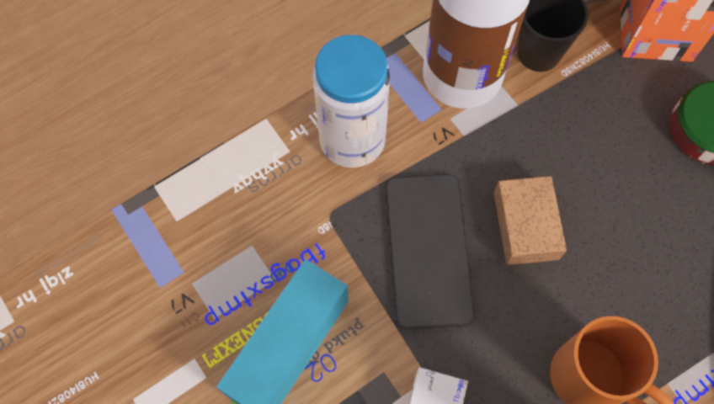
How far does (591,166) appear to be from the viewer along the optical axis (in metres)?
0.85

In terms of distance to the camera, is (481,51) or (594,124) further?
(594,124)

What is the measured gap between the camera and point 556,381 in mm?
751

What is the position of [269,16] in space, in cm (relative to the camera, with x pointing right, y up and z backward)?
(-18.2, 38.4, -168.5)

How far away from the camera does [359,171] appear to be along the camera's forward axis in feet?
2.79

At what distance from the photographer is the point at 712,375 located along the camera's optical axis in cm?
77.3

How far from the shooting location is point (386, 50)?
90.3cm

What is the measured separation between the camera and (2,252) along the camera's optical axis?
150.0 centimetres

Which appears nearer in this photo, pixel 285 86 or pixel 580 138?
pixel 580 138

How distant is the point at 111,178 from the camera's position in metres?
1.55

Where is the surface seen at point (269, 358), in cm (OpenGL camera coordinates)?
(-7.8, -13.8, -71.8)

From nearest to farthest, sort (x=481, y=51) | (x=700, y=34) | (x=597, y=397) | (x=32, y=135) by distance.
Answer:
(x=597, y=397) < (x=481, y=51) < (x=700, y=34) < (x=32, y=135)

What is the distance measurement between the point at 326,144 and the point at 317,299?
168 mm

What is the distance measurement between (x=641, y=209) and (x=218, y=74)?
101.9 cm

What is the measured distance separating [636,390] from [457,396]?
0.502 feet

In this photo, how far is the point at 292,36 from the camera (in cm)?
166.7

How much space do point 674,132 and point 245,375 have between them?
504 mm
